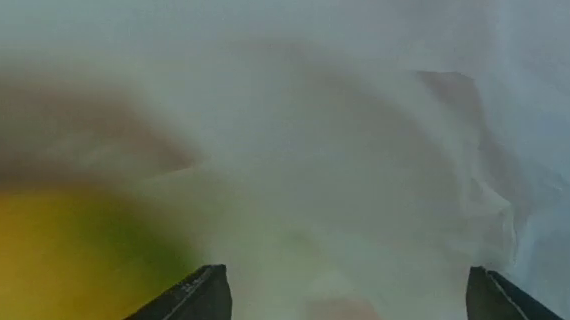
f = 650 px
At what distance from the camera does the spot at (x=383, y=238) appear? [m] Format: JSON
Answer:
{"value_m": 0.165}
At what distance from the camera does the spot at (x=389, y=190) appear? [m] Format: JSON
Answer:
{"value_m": 0.162}
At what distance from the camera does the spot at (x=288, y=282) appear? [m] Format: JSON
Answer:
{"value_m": 0.166}
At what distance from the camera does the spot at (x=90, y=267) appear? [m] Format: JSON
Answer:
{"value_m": 0.150}
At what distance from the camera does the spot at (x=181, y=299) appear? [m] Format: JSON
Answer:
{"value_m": 0.120}
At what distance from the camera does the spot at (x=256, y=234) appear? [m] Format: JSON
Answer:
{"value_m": 0.165}
